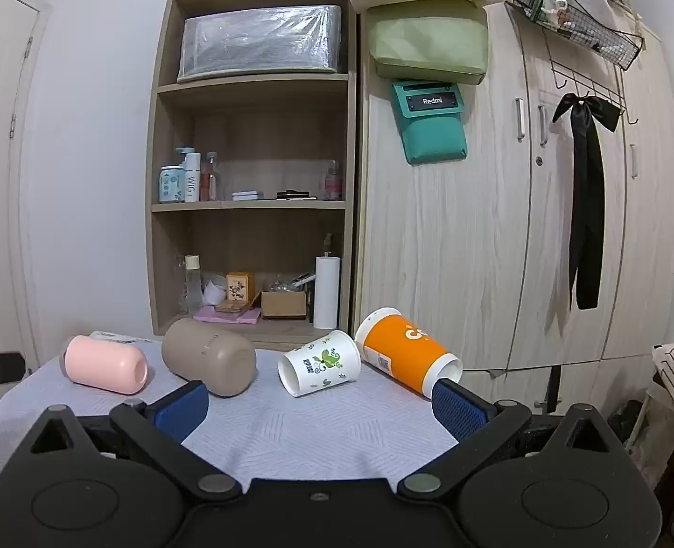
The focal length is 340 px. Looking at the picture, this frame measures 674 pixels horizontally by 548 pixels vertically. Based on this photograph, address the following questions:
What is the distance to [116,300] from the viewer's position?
112.1cm

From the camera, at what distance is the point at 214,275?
99.8 cm

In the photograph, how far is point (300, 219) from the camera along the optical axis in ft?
3.35

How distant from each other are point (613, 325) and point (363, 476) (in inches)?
37.73

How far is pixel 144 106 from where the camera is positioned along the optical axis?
998 mm

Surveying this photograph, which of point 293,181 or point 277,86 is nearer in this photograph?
point 277,86

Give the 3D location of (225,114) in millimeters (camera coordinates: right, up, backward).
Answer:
(-331, 496, -946)

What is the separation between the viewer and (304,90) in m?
0.77

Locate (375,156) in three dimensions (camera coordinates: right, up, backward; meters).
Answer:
(0.080, 0.238, -0.672)

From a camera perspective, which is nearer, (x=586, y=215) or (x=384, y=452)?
(x=384, y=452)

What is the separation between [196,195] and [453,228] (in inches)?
23.58

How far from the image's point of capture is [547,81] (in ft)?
2.10

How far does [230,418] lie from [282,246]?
74.3 cm

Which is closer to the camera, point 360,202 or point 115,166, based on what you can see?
point 360,202

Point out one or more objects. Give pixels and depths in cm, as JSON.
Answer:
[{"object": "pink cup", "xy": [106, 365], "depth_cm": 32.8}, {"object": "orange paper cup", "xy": [410, 352], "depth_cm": 41.0}, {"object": "taupe cup", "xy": [210, 357], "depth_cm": 34.9}, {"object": "pale blue patterned cloth", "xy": [314, 429], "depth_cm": 32.6}, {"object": "wooden wardrobe", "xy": [487, 238], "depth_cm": 70.7}]

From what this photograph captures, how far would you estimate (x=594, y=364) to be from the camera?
0.80 metres

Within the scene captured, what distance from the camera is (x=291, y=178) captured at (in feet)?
3.28

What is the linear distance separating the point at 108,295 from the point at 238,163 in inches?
28.09
